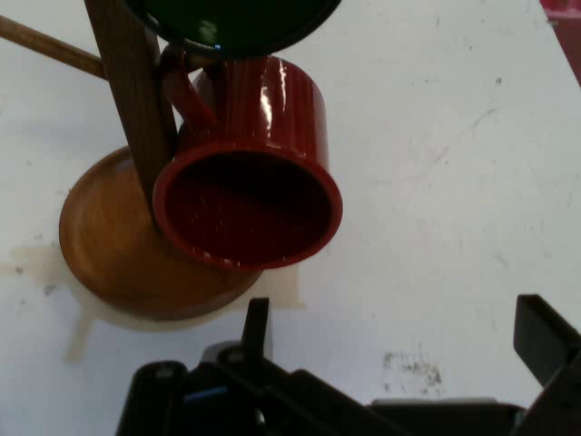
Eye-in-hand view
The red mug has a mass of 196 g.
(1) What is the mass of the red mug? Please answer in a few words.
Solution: 196 g
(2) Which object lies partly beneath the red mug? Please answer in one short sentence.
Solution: A round wooden base lies partly beneath the red mug.
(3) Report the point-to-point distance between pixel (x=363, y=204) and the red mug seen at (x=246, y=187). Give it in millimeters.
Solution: 95
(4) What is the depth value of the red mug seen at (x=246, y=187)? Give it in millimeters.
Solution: 360
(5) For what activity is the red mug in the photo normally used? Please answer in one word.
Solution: Drinking
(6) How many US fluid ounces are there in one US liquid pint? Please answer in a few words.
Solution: 16 US fluid ounces
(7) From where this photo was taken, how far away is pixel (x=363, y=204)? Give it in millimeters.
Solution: 405
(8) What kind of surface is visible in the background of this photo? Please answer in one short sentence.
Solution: The surface is white, with scuffs and stains.
